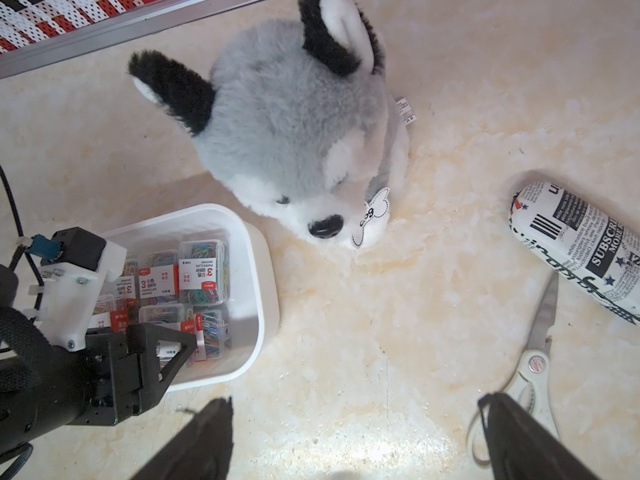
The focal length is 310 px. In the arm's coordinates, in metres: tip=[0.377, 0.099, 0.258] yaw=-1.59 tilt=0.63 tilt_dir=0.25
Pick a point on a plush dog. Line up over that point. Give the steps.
Plush dog: at (292, 123)
Spot straight below the gripper: (400, 328)
Error right in the image ~ -0.037 m
Error up in the image ~ 0.109 m
Image right, in the arm's axes = (cos(yaw), sin(yaw)) = (cos(-1.59), sin(-1.59)) = (-0.019, -1.000)
Image up, in the arm's axes = (-sin(yaw), cos(yaw)) = (1.000, -0.019)
Move = error right * image right + error up * image up = -0.037 * (-0.019, -1.000) + 0.109 * (1.000, -0.019) = (0.110, 0.035) m
Goal = tip + move = (0.377, 0.099) + (0.110, 0.035) = (0.487, 0.134) m
Distance to move = sqrt(0.110**2 + 0.035**2) = 0.115 m
Lined up before moving (within 0.02 m)? 0.115 >= 0.02, so no
